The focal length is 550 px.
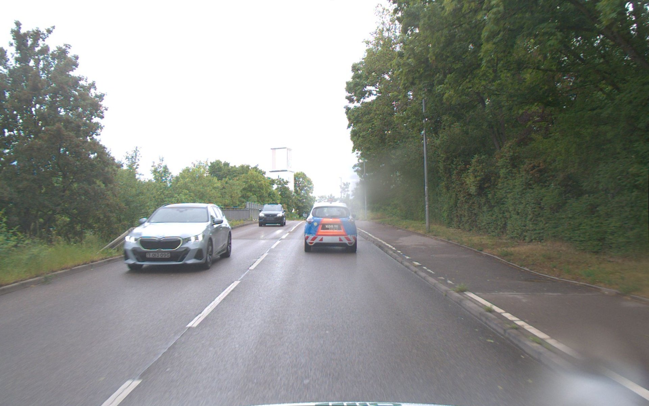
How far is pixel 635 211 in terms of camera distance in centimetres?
1106

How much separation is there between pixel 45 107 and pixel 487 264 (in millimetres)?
12630

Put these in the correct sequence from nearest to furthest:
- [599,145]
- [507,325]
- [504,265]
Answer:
[507,325] < [504,265] < [599,145]

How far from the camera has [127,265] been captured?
1390cm

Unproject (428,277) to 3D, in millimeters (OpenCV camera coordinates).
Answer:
(2049, 1538, 11290)

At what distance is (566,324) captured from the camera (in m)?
6.52

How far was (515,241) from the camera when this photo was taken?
16.5m

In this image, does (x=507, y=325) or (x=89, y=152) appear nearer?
(x=507, y=325)

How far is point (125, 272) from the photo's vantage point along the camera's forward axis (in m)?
12.4

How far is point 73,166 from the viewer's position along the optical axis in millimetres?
16396

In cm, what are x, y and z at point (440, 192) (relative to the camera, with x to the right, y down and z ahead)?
(595, -36, 2937)

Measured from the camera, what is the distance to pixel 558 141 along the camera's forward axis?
50.9 feet

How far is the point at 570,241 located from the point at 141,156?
15852 millimetres

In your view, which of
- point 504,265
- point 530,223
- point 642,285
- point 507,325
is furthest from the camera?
point 530,223

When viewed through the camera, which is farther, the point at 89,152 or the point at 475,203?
the point at 475,203

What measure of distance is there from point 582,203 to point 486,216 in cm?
768

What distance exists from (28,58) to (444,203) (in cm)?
1943

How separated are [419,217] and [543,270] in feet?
76.1

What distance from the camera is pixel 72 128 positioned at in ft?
49.8

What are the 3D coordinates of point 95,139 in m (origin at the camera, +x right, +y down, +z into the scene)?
(-6.85, -1.68, 15.95)

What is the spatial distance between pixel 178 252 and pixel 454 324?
7781mm

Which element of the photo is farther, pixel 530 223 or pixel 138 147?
pixel 138 147

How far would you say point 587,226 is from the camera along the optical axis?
42.1ft
